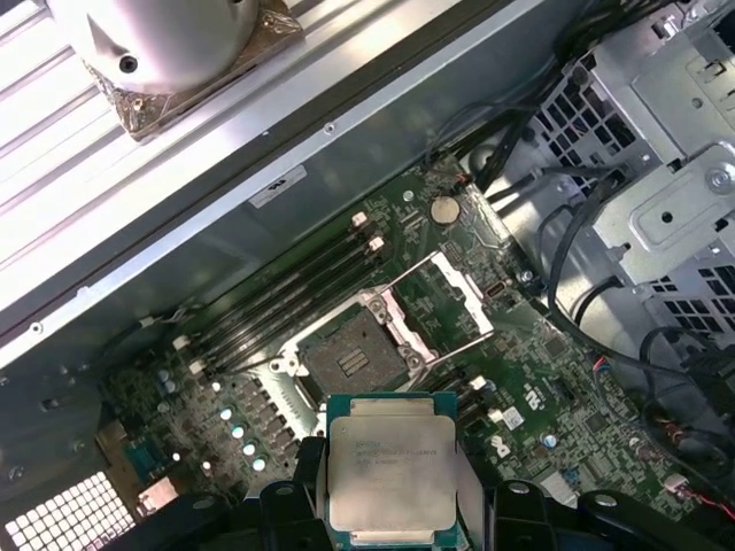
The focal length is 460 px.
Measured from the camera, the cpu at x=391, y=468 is 15.3 centimeters away.
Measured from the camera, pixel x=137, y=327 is 27.4 centimeters away.
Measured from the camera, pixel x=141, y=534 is 9.3 centimeters away.
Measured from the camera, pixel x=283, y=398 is 31.7 centimeters away.
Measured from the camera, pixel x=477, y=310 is 31.7 centimeters away.
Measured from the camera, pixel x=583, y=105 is 27.2 centimeters away.
